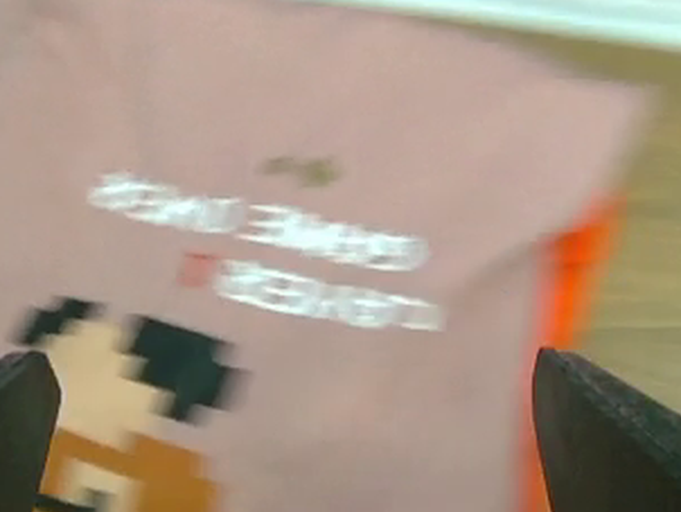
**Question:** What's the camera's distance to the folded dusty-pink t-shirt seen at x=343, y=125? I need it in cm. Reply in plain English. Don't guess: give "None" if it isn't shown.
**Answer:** Somewhere near 32.5 cm.

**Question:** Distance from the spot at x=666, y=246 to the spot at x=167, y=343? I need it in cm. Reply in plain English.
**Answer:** approx 22.7 cm

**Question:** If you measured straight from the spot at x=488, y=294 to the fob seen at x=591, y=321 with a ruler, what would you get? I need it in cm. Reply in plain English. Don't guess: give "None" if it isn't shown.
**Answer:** None

